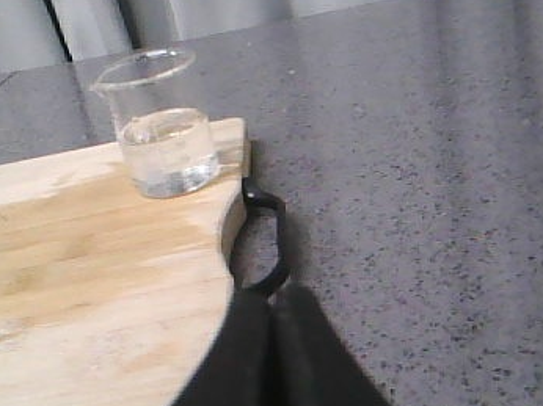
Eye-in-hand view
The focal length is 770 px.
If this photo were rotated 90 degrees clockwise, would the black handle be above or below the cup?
below
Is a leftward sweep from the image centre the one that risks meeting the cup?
yes
